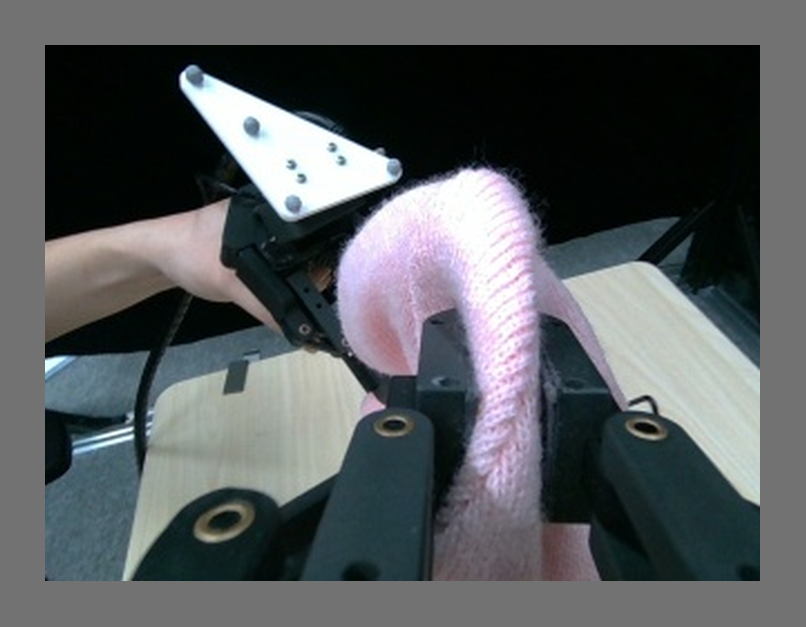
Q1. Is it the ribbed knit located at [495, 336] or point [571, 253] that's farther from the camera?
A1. point [571, 253]

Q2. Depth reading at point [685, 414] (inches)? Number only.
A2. 17.0

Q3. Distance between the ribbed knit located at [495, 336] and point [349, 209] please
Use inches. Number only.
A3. 6.2

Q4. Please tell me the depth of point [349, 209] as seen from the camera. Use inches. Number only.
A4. 8.8

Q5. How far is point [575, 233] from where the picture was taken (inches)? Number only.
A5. 54.1

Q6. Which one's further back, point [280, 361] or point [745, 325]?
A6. point [745, 325]

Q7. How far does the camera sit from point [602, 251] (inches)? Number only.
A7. 57.9

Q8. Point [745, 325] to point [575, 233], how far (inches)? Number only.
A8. 22.5

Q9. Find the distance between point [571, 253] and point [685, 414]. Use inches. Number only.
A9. 43.9

